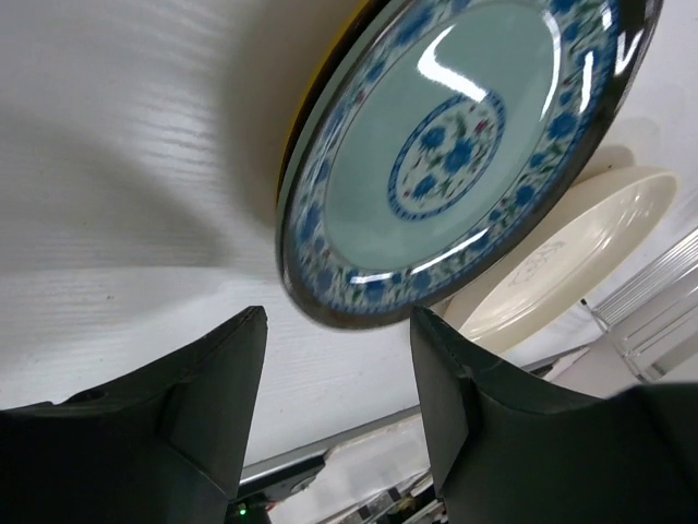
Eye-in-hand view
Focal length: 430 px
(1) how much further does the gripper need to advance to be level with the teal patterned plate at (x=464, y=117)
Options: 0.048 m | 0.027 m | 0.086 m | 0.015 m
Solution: 0.048 m
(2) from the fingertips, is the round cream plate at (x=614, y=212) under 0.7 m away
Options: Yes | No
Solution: Yes
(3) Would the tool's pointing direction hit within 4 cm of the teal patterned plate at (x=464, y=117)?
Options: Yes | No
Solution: No
